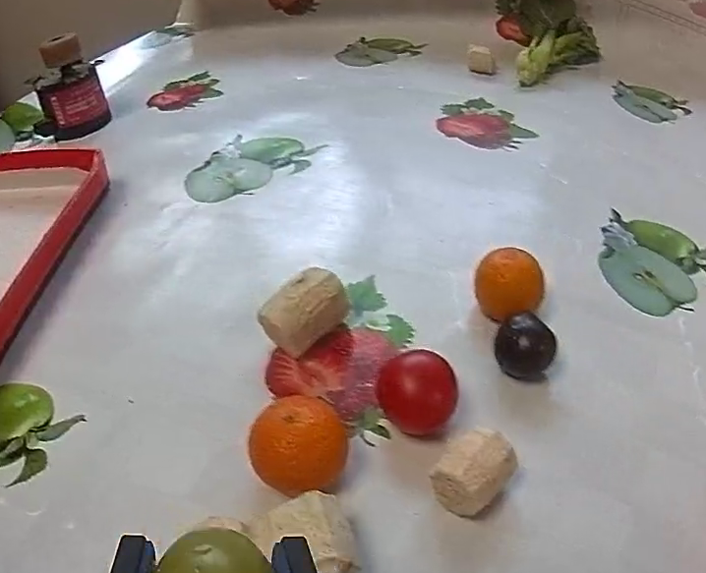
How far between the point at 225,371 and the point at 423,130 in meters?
0.255

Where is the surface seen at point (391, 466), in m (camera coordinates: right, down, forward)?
(0.016, 0.067, 0.223)

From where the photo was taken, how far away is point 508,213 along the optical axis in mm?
350

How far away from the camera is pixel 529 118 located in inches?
17.79

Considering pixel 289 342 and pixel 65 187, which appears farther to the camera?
pixel 65 187

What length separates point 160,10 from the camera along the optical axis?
156.8 cm

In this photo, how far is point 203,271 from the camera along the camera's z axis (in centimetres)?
31.7

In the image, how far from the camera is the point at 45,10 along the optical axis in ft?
5.442

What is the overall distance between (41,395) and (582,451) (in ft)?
0.794

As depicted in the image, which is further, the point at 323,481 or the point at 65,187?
the point at 65,187

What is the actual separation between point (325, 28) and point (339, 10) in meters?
0.036

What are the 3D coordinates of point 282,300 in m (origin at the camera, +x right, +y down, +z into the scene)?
(-0.030, 0.006, 0.258)

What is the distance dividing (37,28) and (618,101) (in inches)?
74.14

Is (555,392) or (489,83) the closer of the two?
(555,392)

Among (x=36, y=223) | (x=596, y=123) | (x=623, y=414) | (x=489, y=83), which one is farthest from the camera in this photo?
(x=489, y=83)

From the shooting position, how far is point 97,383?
0.846 feet

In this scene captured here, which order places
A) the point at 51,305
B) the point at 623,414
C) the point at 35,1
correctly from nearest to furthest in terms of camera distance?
the point at 623,414 < the point at 51,305 < the point at 35,1

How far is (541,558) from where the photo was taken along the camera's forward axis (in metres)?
0.192

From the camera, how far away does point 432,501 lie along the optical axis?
211mm

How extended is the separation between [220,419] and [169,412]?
0.023m

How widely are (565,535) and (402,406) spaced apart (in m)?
0.079

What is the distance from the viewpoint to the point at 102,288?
1.022ft

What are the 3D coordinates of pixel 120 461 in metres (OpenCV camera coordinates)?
(-0.094, 0.070, 0.225)
